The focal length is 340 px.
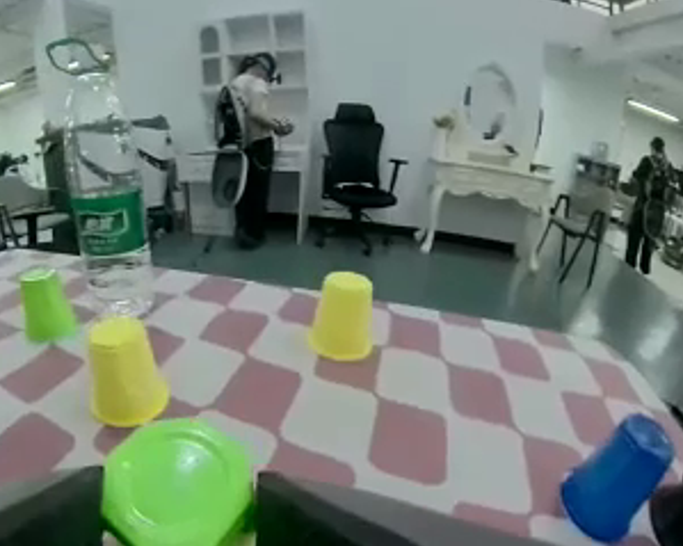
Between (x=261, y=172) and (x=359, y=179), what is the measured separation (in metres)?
0.95

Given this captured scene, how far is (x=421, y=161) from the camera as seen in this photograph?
3.19 m

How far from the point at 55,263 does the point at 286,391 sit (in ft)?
1.70

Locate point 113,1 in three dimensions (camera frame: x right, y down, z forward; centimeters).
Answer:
(-195.1, -290.2, 253.9)

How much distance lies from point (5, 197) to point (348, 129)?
9.060 ft

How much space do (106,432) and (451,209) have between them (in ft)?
11.26

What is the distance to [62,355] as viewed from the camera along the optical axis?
0.917ft

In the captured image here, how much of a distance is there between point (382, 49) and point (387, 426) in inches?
126.92

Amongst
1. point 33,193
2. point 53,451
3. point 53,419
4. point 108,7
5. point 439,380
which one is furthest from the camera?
point 108,7

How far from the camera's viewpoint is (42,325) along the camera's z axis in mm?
284

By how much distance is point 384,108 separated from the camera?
9.892ft

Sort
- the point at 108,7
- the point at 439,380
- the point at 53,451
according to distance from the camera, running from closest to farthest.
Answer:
the point at 53,451 → the point at 439,380 → the point at 108,7

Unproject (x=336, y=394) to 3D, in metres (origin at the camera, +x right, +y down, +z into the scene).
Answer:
(0.000, 0.112, 0.326)

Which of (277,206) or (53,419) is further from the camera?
(277,206)

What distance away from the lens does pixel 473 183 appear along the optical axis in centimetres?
290.5

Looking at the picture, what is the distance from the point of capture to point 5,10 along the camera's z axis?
204.4cm

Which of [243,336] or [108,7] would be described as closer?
[243,336]

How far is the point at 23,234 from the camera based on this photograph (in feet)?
5.10

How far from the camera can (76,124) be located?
0.28 meters

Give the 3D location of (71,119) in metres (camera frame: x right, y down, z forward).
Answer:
(-0.268, -0.179, 0.280)

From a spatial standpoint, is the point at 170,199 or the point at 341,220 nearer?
the point at 170,199

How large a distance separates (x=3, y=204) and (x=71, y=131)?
2.35 m

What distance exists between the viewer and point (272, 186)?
3.31 metres
